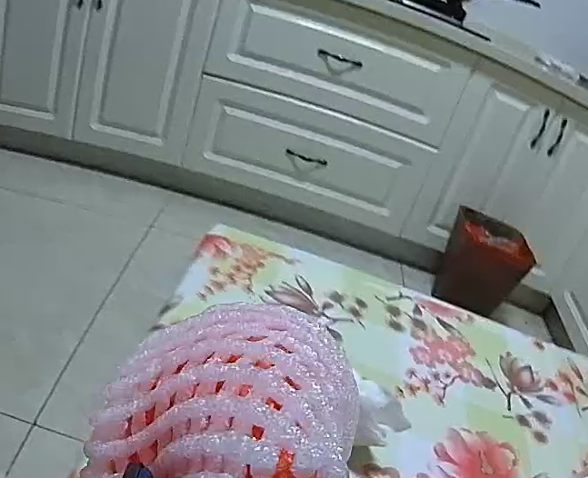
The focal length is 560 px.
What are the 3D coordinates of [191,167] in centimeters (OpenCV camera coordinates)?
(-32.2, -23.3, 176.8)

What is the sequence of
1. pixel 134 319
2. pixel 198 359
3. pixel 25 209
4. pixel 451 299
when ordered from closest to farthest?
pixel 198 359 < pixel 134 319 < pixel 25 209 < pixel 451 299

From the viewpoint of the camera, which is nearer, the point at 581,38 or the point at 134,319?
the point at 134,319

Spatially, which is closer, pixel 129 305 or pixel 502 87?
pixel 129 305

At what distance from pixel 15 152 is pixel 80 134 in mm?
284

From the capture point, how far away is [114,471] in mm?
113

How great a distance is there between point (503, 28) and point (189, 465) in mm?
2203

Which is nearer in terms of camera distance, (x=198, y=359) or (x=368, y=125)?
(x=198, y=359)

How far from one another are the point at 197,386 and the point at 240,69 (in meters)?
1.59

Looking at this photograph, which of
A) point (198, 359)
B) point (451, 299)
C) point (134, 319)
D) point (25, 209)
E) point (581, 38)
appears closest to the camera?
point (198, 359)

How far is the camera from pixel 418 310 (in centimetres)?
50.6

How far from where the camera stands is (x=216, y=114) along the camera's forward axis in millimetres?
1681

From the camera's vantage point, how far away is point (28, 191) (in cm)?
161.4

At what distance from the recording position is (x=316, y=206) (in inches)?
70.68

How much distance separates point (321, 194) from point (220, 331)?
64.84 inches

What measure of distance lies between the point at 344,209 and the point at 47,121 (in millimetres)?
1021

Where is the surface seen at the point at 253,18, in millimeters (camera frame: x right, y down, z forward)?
(-104, -641, 1532)

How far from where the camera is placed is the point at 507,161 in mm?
1656

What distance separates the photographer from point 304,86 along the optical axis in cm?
161.8

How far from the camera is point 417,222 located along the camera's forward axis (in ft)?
5.85

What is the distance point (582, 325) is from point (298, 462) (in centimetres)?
177.9

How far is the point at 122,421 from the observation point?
0.12 m

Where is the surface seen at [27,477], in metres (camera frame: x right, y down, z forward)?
(-0.469, 0.408, 0.841)
